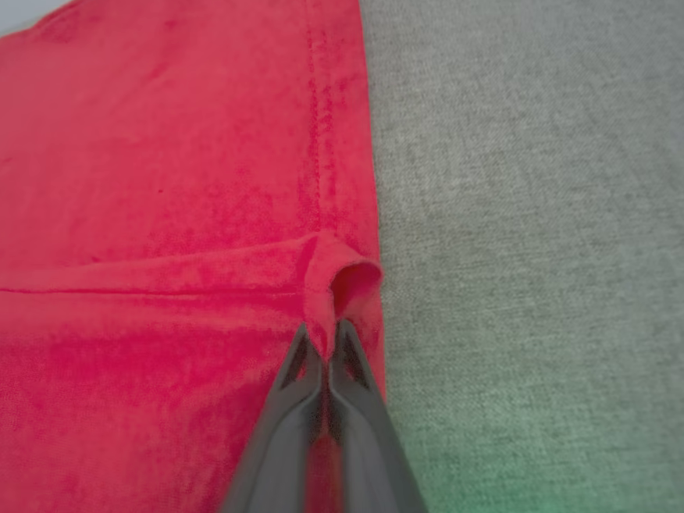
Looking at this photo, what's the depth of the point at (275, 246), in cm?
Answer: approximately 11.0 cm
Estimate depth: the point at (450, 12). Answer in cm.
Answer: approximately 15.8 cm
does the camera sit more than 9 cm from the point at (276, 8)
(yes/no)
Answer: yes
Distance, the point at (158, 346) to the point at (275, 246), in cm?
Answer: approximately 4.4 cm
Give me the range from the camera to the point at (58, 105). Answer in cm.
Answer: approximately 15.7 cm
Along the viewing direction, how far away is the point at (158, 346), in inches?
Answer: approximately 4.2 in
